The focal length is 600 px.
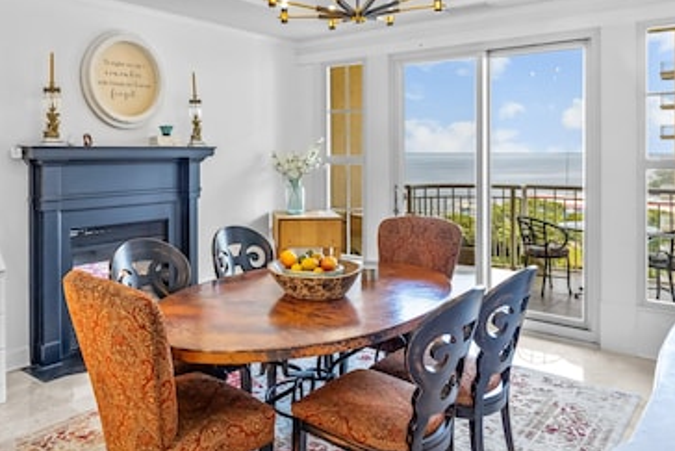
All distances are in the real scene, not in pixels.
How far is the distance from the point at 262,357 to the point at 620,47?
141 inches

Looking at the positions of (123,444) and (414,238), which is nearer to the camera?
(123,444)

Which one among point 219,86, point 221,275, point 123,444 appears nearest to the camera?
point 123,444

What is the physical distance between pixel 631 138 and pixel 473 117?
1.15m

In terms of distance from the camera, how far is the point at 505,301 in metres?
2.40

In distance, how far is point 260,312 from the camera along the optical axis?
8.04 feet

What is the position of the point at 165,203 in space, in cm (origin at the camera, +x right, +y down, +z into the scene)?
(-132, -17, 445)

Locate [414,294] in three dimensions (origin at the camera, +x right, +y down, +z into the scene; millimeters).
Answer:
(339, 307, 2858)

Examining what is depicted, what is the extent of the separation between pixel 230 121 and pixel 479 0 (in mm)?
2254

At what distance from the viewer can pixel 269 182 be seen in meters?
5.68

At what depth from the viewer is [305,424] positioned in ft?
7.58

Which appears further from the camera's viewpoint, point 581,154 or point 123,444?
point 581,154

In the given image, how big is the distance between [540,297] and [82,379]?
386cm

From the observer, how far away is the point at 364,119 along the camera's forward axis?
554 cm

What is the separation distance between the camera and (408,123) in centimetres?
541

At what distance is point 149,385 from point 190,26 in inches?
141

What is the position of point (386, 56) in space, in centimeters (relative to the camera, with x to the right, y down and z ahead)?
(42, -151, 531)

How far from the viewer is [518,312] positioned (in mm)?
2527

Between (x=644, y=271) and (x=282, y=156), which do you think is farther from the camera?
(x=282, y=156)

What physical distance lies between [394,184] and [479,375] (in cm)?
321

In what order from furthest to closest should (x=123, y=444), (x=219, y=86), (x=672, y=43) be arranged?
(x=219, y=86) > (x=672, y=43) > (x=123, y=444)

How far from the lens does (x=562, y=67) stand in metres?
4.91

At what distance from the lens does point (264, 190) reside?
562cm
